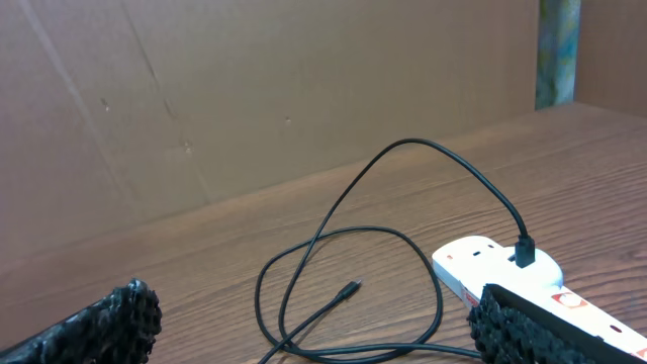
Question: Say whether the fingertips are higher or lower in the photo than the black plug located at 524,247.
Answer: lower

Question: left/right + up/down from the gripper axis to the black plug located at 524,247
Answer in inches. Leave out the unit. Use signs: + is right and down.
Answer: +6.3, +3.3

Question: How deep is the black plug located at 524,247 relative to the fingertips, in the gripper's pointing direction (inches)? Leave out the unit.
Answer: 5.6

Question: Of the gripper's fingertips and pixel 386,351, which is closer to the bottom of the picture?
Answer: pixel 386,351

